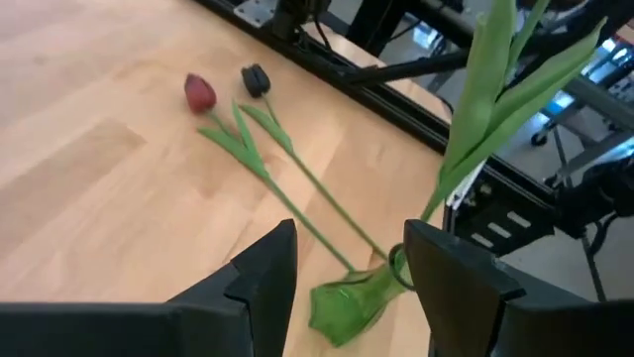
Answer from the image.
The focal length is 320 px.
If the camera fired its flash, would the green vase catch more of that light than the near-black flower seen at 256,80?
[1] yes
[2] no
=> 1
Which side of the frame, right or left, would you cut away to lose the green vase while keeping the red flower seen at 198,93?
[1] left
[2] right
=> 2
Suppose the frame gets spun around a half turn. Would the green vase then be to the left or right of the red flower seen at 198,93?
[1] right
[2] left
=> 2
To get the near-black flower seen at 256,80 sharp after focusing on the green vase, would the focus have to move closer in?
[1] no
[2] yes
=> 1
